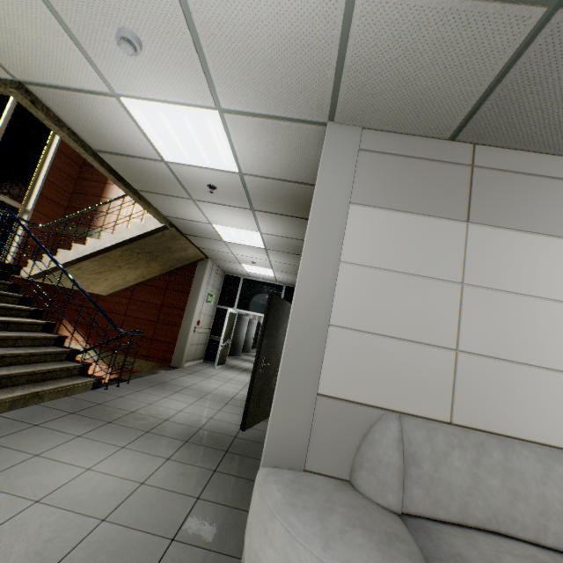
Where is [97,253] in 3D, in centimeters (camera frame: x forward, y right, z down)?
(600, -393, -59)

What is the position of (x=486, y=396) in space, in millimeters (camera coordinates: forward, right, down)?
(1960, 1424, 799)

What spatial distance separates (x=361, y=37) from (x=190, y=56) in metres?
1.22

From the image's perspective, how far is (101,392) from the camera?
14.8 feet

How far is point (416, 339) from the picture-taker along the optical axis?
6.75 ft

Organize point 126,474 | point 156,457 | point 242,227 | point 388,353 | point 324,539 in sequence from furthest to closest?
1. point 242,227
2. point 156,457
3. point 126,474
4. point 388,353
5. point 324,539

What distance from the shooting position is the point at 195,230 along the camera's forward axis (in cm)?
613

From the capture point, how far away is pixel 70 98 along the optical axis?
2785mm

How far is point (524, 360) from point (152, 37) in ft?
11.4

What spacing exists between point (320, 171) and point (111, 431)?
142 inches

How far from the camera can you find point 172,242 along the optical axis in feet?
22.2

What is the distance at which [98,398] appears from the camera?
4.19 meters

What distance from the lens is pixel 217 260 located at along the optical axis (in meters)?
8.75

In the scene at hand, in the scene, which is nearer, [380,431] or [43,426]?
[380,431]

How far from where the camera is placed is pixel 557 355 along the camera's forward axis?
1.99m

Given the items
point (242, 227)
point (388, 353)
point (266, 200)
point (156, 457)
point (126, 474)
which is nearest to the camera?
point (388, 353)

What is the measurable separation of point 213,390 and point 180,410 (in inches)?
70.1

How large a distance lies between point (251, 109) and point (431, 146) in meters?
1.56

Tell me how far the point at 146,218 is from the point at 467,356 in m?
6.06

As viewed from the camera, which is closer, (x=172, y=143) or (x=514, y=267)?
(x=514, y=267)

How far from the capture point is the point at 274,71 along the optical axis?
205 cm

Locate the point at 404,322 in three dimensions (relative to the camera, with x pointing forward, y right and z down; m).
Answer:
(2.08, 0.91, 0.30)

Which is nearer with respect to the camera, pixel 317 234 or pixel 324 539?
pixel 324 539
